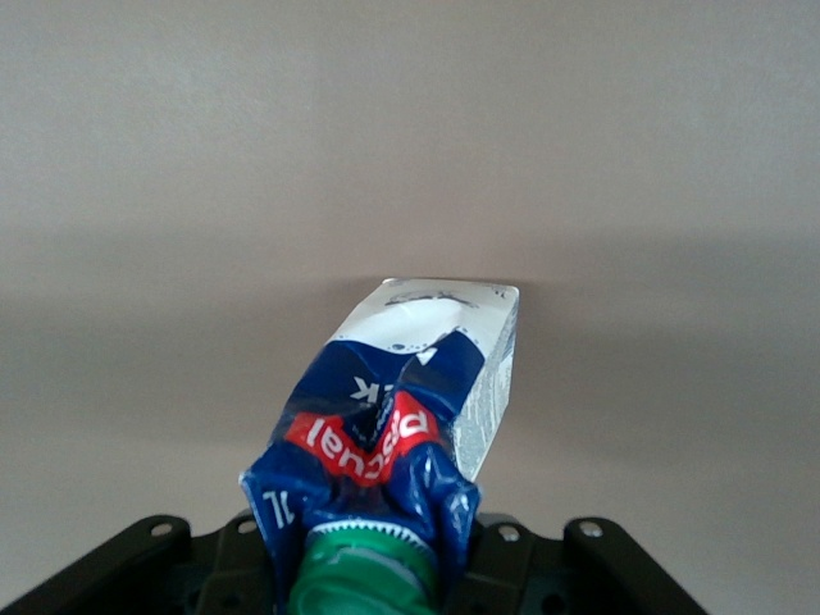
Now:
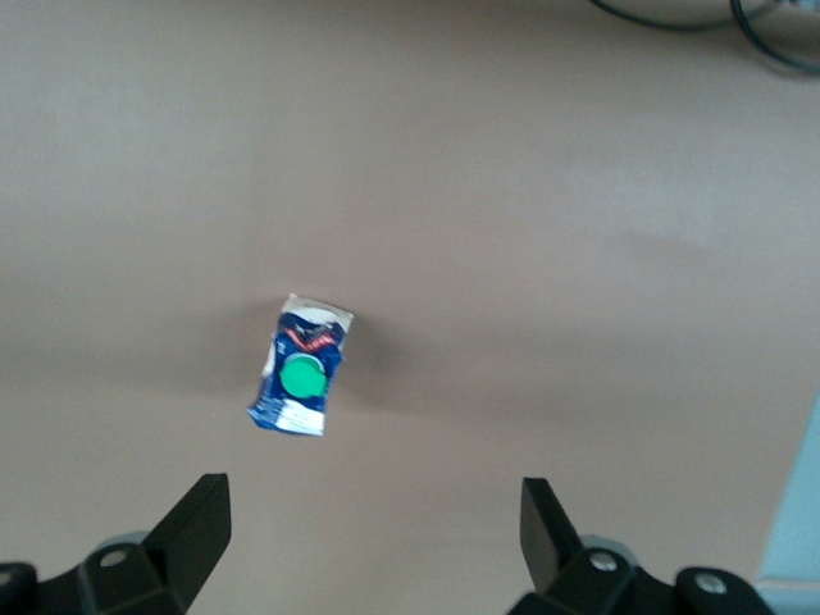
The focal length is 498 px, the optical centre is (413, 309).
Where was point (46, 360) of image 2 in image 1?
[57, 411]
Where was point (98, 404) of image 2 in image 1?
[137, 470]
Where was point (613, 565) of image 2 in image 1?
on the gripper
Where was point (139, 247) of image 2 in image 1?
[149, 225]
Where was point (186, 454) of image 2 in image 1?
hidden
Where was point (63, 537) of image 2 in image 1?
out of view
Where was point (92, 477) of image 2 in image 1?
hidden
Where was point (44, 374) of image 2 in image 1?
[58, 431]
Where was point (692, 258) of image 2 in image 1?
out of view
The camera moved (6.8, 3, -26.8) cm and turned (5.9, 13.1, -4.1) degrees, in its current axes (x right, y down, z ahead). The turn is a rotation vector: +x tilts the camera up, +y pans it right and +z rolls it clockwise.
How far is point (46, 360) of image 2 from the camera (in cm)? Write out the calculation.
Match in image 1: (57, 411)
Lens distortion: small
Corrected for the turn = (57, 411) rotated by (-5.9, -13.1, 4.1) degrees = (-179, 460)
Parallax in x = -179 - 46 = -225 px
Pixels from centre = -179 - 413 = -592 px
Depth = (focal length * move right - pixels from centre * move ahead) / parallax = (498 * 6.8 - (-592) * (-26.8)) / (-225) = (3386.4 - 15865.6) / (-225) = -12479.2 / (-225) = 55.5 cm
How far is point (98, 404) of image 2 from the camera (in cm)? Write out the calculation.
Match in image 1: (137, 470)
Lens distortion: small
Corrected for the turn = (137, 470) rotated by (-5.9, -13.1, 4.1) degrees = (-71, 536)
Parallax in x = -71 - 98 = -169 px
Pixels from centre = -71 - 413 = -484 px
Depth = (focal length * move right - pixels from centre * move ahead) / parallax = (498 * 6.8 - (-484) * (-26.8)) / (-169) = (3386.4 - 12971.2) / (-169) = -9584.8 / (-169) = 56.7 cm
